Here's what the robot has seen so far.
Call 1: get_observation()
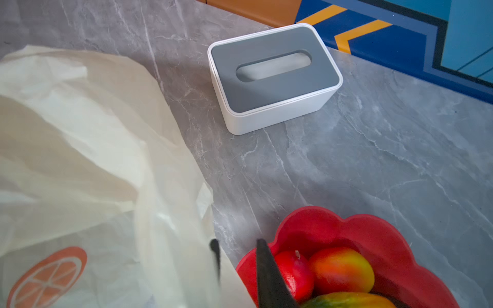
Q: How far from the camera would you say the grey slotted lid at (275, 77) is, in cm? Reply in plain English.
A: It's roughly 24.9 cm from the lens.
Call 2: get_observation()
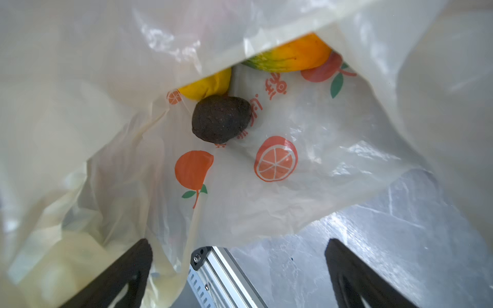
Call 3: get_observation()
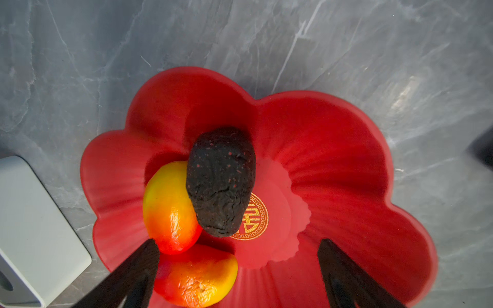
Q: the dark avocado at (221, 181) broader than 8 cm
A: No
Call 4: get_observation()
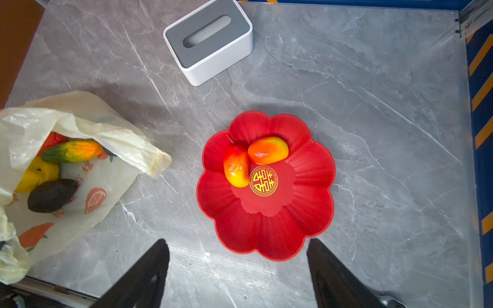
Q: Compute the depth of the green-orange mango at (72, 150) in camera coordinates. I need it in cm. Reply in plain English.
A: Somewhere near 37.8 cm.
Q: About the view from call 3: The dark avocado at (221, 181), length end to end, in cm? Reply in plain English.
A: That's around 7.8 cm.
